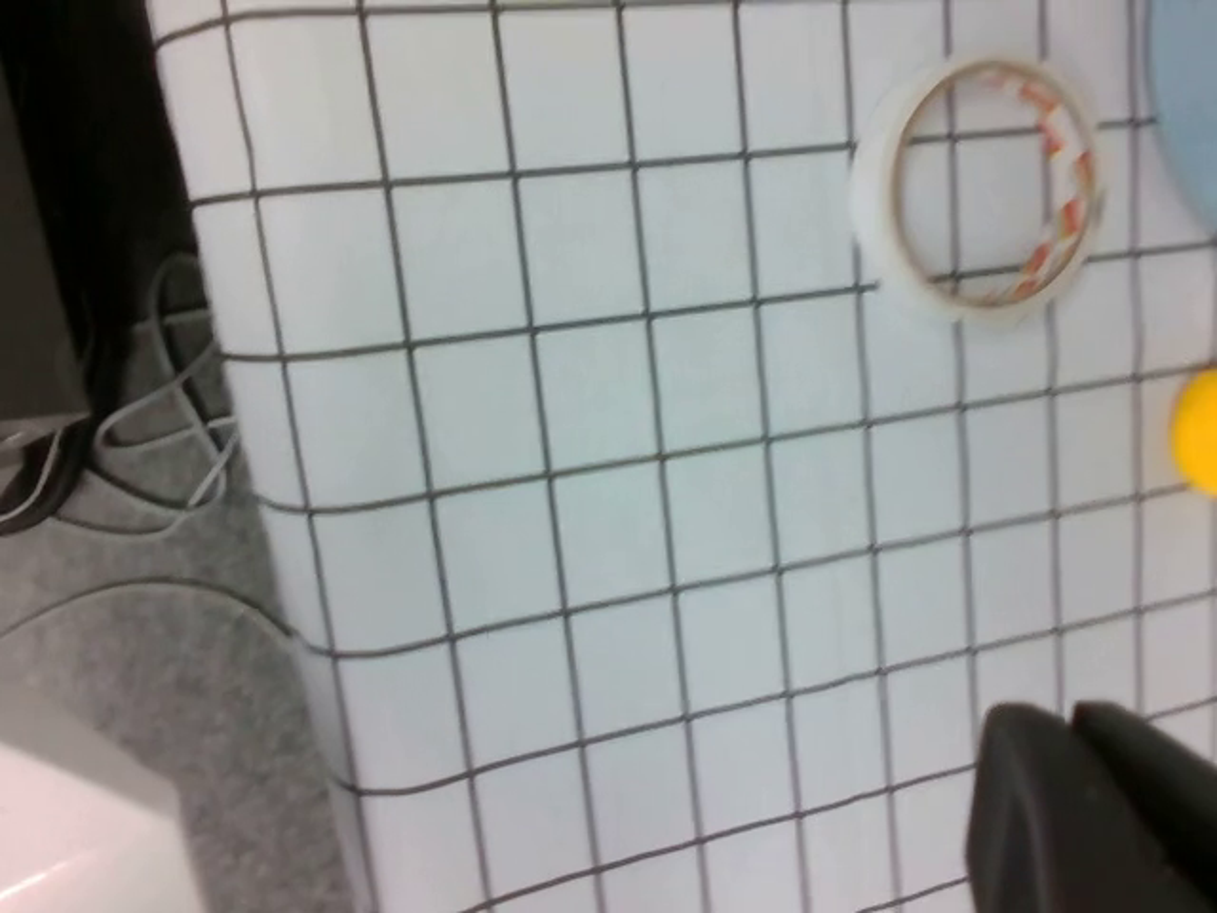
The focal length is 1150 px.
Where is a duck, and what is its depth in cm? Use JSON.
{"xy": [1198, 427], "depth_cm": 44.6}
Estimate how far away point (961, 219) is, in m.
0.416
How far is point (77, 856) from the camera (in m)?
0.285
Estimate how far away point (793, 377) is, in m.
0.405
